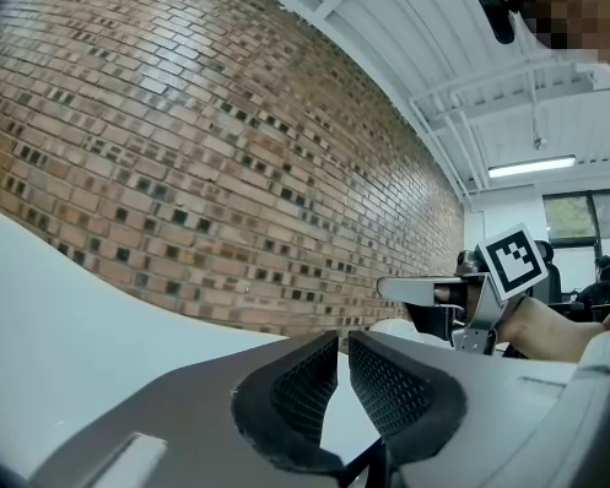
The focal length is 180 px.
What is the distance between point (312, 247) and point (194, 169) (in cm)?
58.8

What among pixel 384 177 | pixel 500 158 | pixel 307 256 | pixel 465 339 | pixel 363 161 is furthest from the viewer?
pixel 500 158

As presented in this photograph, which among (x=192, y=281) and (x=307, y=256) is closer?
(x=192, y=281)

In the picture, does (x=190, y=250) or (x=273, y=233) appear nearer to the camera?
(x=190, y=250)

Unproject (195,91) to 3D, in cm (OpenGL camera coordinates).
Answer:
(-47.0, 60.4, -57.9)

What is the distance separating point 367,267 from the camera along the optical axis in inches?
42.76

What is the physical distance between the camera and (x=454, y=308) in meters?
0.160

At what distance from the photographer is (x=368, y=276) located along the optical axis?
1093mm

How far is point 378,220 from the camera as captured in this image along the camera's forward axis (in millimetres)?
1147

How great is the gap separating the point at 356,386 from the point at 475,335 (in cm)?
15.1

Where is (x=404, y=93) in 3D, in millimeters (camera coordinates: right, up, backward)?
(983, 1577, -1402)

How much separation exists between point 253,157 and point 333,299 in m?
0.779

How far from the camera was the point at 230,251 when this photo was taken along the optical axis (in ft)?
2.267

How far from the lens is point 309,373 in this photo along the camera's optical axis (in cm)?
7.8

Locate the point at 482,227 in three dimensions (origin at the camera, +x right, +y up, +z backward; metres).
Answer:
(2.932, 0.241, -2.233)

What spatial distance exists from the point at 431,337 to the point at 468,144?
9.147 feet

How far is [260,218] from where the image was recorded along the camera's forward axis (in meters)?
0.752

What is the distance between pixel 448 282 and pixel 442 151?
2.433 meters

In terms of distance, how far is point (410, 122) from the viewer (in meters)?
1.498

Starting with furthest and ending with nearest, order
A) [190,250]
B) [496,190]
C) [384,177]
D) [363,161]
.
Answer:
[496,190] > [384,177] > [363,161] > [190,250]

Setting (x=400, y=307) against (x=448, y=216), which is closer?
(x=400, y=307)

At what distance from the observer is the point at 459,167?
85.85 inches

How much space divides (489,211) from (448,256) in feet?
4.812
